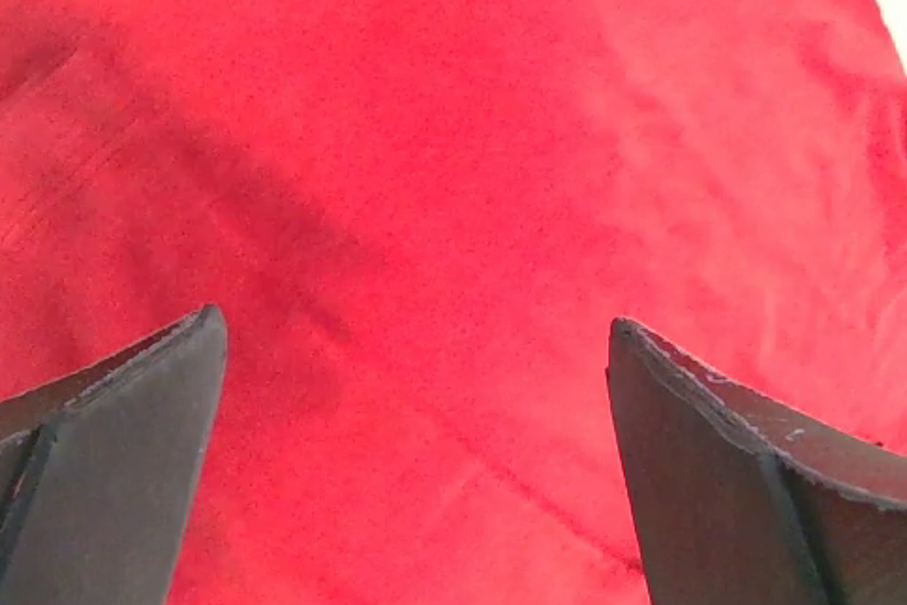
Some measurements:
Find: distance between gripper tips and the red cloth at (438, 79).
About 109 millimeters.
